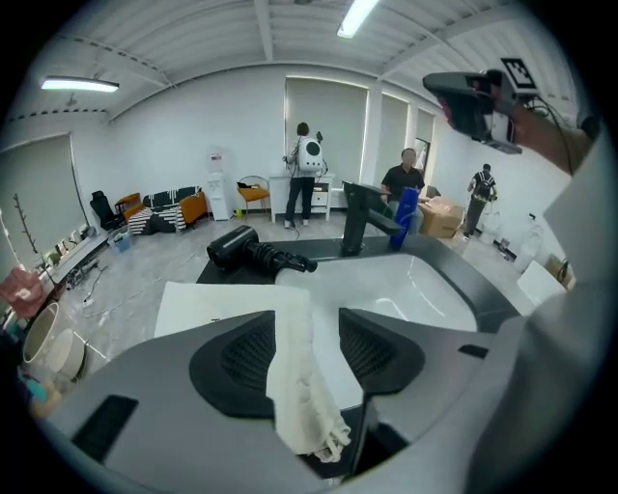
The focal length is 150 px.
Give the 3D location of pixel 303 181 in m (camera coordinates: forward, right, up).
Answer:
(1.999, -0.042, 0.848)

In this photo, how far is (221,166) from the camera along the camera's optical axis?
2.205m

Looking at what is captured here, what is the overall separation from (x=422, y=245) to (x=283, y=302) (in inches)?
20.27

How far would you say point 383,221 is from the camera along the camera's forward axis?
289 mm

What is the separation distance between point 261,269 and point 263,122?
2.804 metres

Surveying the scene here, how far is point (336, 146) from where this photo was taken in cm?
247.8

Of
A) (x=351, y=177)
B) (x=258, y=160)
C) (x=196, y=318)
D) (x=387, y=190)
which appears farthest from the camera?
(x=351, y=177)

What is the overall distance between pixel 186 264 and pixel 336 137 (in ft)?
10.365

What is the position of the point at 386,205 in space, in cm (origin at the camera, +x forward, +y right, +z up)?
(198.9, 120.3, 52.4)

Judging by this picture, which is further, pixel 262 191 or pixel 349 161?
pixel 349 161

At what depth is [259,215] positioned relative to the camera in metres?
2.683

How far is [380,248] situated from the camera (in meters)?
0.422

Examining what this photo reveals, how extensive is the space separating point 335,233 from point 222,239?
1929 mm

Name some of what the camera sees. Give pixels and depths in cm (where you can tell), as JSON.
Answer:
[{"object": "bag", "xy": [212, 303], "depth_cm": 21.9}, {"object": "sink", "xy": [415, 289]}, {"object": "dryer", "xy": [254, 252], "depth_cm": 31.7}]

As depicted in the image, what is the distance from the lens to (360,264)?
1.181 feet

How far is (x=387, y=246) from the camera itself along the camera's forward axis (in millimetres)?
433

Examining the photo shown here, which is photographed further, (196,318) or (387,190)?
(387,190)

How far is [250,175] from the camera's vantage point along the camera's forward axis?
8.055 ft
